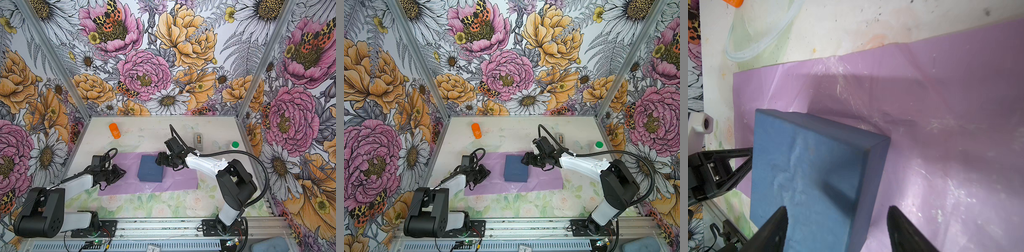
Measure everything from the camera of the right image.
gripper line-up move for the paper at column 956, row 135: Right by 0.103 m; up by 0.032 m.
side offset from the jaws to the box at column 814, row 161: Left by 0.017 m.
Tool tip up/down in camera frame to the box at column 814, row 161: Up.
